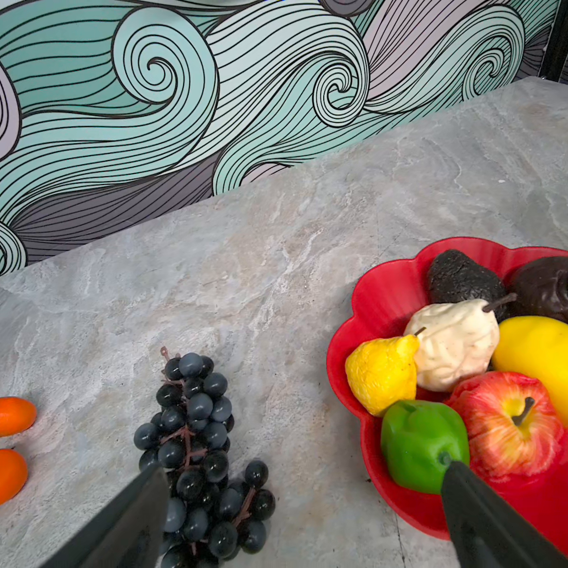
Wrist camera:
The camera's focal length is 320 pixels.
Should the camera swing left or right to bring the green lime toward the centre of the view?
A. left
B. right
B. right
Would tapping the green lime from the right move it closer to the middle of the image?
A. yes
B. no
A. yes
